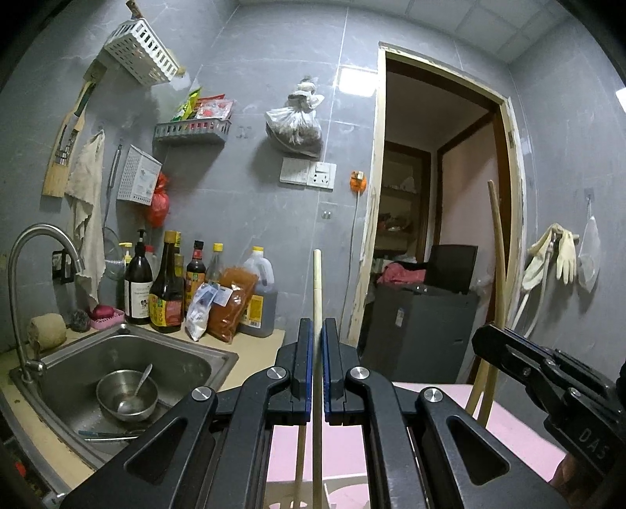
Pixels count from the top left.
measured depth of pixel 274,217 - 28.7 in
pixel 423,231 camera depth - 76.6 in
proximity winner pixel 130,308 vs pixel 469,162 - pixel 130,308
